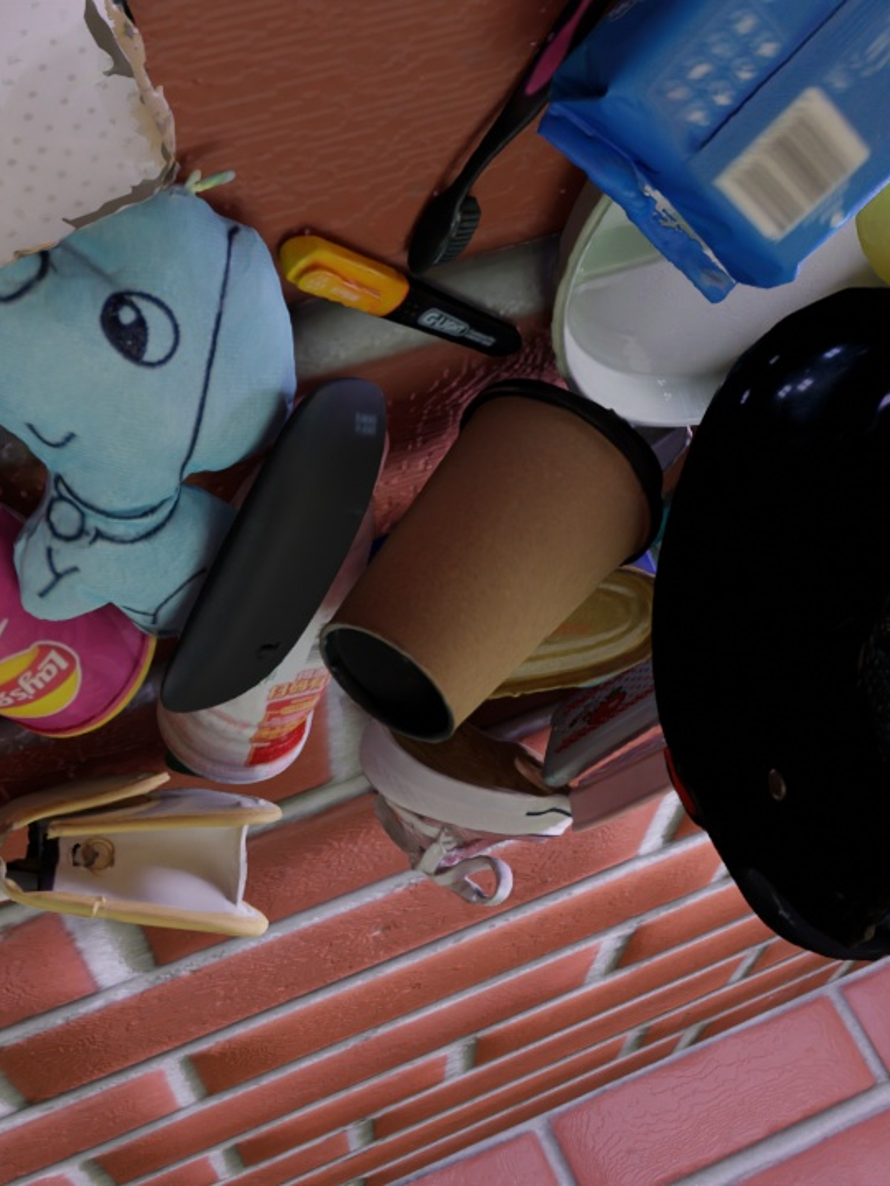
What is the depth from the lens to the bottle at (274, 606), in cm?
61.1
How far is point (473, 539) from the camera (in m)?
0.534
